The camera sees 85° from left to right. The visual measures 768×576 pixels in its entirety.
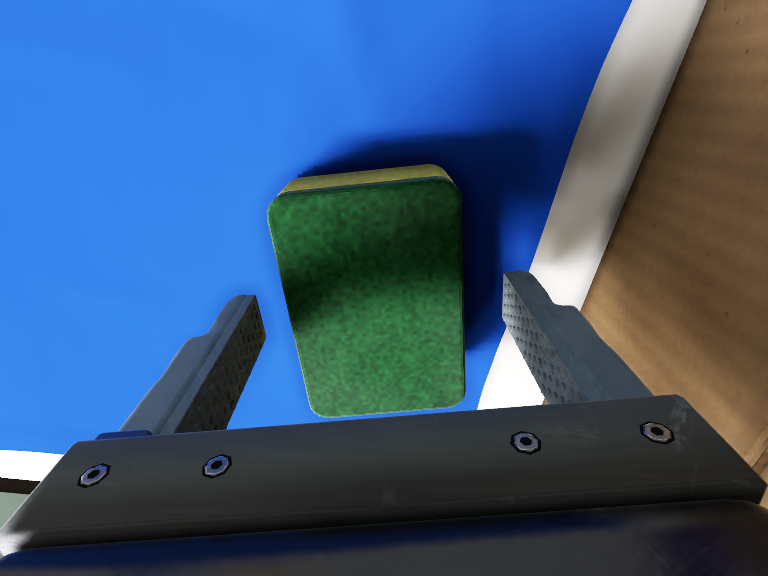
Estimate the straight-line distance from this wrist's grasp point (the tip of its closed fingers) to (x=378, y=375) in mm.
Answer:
28

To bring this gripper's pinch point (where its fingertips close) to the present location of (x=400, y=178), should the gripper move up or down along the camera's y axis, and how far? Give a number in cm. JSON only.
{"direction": "up", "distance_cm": 4.4}

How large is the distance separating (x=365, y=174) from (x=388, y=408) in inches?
3.69

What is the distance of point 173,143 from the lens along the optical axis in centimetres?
15.9

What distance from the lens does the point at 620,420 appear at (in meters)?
0.070

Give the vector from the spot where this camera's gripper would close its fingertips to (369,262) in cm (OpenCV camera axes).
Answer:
(-0.4, -1.6, -1.8)

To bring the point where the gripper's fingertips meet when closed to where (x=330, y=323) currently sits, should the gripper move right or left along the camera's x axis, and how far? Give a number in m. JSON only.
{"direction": "left", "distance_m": 0.019}

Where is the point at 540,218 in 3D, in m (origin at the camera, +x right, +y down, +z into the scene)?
(0.064, -0.028, 0.172)

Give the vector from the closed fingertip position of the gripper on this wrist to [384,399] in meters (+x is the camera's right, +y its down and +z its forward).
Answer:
(0.001, 0.039, 0.009)

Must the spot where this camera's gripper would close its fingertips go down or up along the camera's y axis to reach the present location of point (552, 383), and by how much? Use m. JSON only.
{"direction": "down", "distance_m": 0.019}

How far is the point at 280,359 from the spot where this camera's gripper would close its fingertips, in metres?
0.067

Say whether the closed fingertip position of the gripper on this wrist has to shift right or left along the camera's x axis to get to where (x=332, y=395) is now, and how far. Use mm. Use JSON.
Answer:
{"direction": "left", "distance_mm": 20}

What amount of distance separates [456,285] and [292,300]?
59mm

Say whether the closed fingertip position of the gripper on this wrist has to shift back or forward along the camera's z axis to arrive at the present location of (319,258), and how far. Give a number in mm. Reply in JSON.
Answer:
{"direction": "back", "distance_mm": 19}

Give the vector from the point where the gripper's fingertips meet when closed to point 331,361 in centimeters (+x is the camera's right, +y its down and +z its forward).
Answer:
(-1.9, 2.2, 0.0)

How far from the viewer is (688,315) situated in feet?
0.424

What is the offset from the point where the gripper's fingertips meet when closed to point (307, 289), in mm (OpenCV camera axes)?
(-26, -6, -14)

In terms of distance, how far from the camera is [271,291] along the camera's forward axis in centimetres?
18.6

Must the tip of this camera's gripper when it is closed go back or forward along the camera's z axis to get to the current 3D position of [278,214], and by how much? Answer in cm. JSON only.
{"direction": "back", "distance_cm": 2.6}

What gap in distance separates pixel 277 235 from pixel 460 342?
3.06 inches
